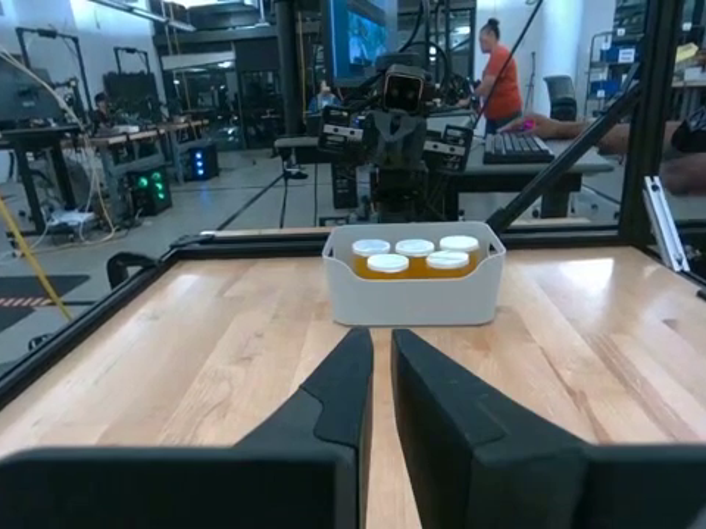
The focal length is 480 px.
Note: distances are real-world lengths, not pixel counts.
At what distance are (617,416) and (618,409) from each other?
0.01m

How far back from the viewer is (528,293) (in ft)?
1.93

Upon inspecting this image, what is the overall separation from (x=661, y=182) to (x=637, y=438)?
0.50 metres

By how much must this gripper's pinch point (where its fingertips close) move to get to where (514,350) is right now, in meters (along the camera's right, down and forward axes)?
(0.149, 0.063, 0.354)

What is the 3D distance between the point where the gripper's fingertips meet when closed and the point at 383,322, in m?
0.41

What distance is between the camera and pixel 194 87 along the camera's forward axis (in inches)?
211.52

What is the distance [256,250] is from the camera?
0.78m

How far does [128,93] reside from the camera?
4808 mm

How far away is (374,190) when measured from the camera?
0.74 m

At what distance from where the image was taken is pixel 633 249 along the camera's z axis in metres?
0.72

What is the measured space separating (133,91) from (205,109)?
838 mm

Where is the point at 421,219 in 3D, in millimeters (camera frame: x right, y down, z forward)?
(111, -73, 783)

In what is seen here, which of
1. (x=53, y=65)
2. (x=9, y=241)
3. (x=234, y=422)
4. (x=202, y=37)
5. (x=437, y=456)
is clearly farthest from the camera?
(x=202, y=37)

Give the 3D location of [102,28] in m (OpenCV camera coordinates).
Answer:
(-2.662, -2.505, 4.946)

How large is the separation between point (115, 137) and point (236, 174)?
1725mm

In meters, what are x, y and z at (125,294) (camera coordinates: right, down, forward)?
(-0.300, 0.040, 0.616)

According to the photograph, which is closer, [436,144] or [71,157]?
[436,144]

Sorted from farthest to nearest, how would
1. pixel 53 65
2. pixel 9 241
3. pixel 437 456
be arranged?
pixel 53 65
pixel 9 241
pixel 437 456

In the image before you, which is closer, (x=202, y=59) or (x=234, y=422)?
(x=234, y=422)

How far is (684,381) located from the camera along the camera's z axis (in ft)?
1.32

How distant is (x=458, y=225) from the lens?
60.5 cm

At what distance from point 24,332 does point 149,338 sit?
2481mm

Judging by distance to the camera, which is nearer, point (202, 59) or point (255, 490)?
point (255, 490)

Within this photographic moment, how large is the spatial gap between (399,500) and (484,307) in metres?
0.26

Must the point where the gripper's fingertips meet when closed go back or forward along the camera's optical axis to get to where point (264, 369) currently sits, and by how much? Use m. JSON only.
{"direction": "forward", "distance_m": 0.342}

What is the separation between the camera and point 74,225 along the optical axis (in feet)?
13.57

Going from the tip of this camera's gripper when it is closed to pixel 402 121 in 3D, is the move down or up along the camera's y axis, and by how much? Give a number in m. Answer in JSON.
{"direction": "up", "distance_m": 0.186}
